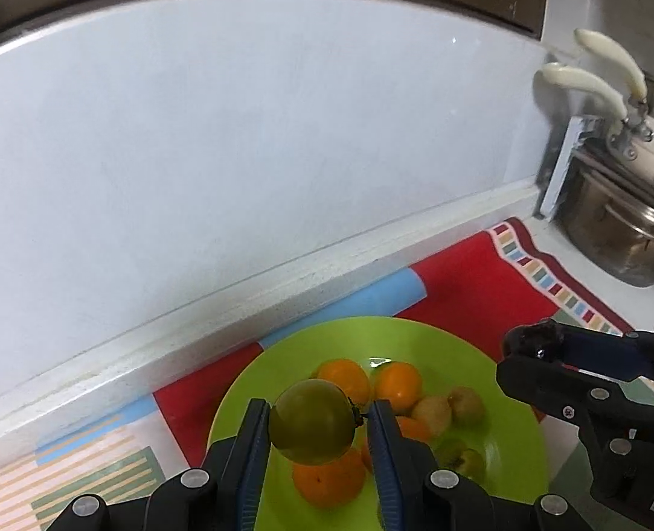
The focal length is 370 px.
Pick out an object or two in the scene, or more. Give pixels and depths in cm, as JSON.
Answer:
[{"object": "white backsplash", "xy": [179, 160], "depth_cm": 17.6}]

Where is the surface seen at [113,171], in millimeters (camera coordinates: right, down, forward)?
(-103, -49, 156)

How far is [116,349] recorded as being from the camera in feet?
0.677

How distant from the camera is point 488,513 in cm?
5.8

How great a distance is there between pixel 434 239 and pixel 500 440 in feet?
0.638

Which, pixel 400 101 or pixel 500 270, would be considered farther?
pixel 500 270

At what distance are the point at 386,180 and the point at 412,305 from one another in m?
0.108

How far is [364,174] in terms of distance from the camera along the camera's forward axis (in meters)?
0.265

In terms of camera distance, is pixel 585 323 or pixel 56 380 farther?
pixel 585 323

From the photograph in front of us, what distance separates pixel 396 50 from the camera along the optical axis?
216 millimetres

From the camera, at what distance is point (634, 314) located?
13.17 inches

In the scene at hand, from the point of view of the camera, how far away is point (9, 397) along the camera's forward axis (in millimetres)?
164

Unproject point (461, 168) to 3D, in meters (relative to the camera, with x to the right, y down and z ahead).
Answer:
(0.130, -0.097, 0.338)

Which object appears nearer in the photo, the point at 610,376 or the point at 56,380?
the point at 610,376

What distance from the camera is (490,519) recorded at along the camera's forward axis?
5.6 cm

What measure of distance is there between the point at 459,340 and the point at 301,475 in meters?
0.157

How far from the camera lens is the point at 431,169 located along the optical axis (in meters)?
0.308

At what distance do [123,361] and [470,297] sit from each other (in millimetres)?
292
